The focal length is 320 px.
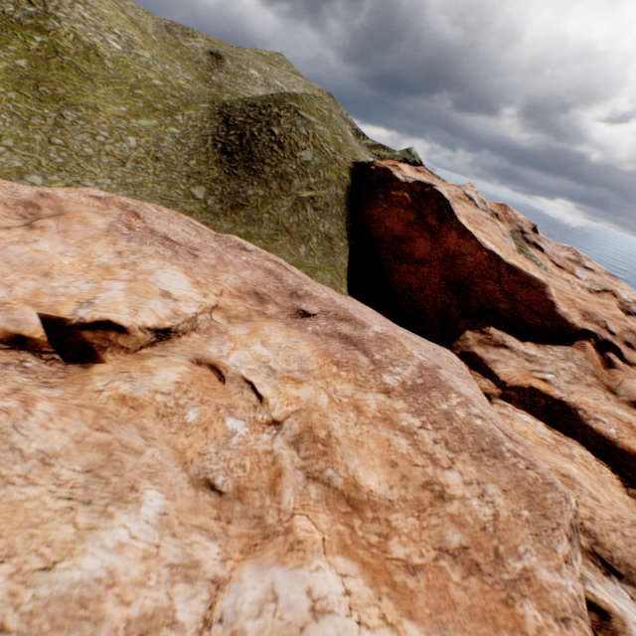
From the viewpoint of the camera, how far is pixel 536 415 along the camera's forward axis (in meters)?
20.8

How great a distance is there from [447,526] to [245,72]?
67585 millimetres

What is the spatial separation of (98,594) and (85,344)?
8.52 metres

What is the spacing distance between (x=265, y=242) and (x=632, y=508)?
26.9 metres

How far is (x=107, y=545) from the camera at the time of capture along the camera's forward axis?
318 inches

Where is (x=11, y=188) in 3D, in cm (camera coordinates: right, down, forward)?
(-1800, -761, 1867)

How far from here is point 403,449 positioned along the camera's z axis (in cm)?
1249

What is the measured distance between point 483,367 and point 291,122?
28062mm

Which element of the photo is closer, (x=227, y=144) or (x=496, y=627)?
(x=496, y=627)

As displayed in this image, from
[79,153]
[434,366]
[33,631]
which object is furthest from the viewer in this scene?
[79,153]

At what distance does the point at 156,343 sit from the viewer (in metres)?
14.3

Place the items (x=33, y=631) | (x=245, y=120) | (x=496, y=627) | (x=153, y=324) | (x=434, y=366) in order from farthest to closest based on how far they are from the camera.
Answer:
(x=245, y=120) → (x=434, y=366) → (x=153, y=324) → (x=496, y=627) → (x=33, y=631)

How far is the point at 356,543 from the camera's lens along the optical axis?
999cm

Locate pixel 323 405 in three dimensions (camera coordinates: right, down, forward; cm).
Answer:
(23, 374, 1351)

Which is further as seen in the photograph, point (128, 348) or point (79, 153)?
point (79, 153)

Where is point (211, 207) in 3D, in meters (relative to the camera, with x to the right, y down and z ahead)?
(-8.59, -8.91, 25.56)

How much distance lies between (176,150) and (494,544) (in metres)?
33.9

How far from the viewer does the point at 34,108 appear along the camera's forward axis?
24578 mm

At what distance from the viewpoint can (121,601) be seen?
24.7ft

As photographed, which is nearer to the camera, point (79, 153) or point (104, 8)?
point (79, 153)

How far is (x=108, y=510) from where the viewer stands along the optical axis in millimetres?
8766

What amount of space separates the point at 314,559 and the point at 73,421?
28.4 feet

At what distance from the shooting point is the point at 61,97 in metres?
26.5
